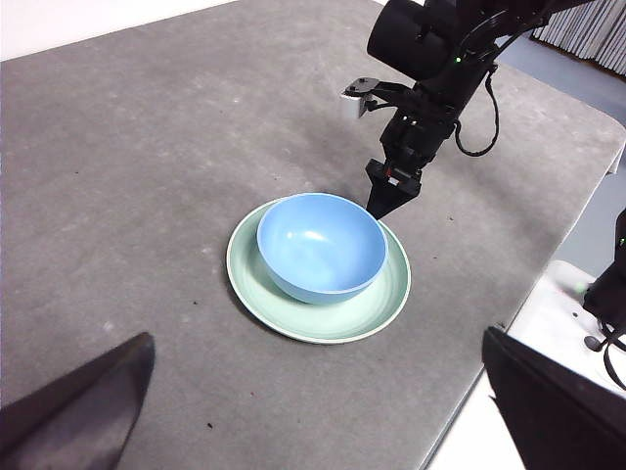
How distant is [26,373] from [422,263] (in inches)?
16.29

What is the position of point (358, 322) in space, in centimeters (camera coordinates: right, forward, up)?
(3.9, 45.9, -9.0)

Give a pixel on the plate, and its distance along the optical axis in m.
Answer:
(390, 293), 0.490 m

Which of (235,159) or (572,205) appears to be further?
(572,205)

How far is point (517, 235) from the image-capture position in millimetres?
599

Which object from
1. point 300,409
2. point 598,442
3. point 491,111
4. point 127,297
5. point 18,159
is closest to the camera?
point 598,442

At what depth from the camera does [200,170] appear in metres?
0.580

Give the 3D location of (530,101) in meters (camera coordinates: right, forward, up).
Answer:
(0.406, 0.863, 0.260)

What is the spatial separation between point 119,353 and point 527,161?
2.434 ft

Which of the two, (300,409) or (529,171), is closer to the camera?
(300,409)

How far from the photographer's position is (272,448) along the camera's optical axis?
0.370m

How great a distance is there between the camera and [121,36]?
0.769 metres

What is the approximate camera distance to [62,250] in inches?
18.31

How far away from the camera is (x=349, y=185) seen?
24.13 inches

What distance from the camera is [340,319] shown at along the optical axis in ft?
1.506

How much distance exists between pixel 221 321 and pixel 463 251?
1.022ft

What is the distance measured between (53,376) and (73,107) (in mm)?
403

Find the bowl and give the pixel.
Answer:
(319, 246)

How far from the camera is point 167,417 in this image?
14.64 inches
